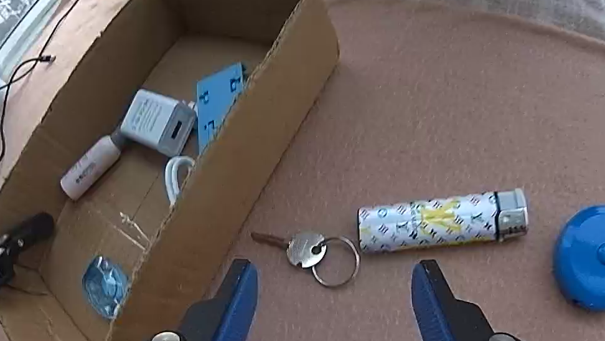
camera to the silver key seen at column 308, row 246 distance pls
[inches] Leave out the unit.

7.6

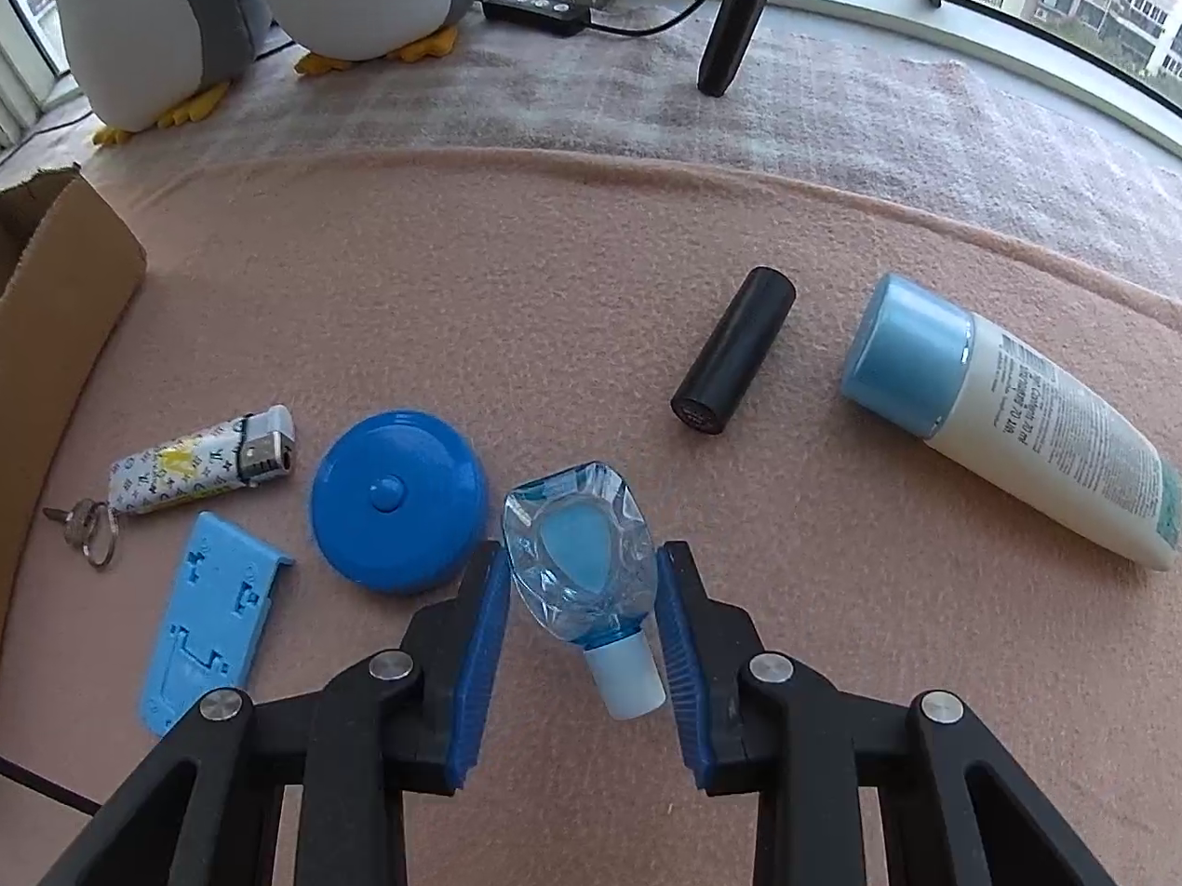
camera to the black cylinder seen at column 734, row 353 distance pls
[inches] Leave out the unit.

6.0

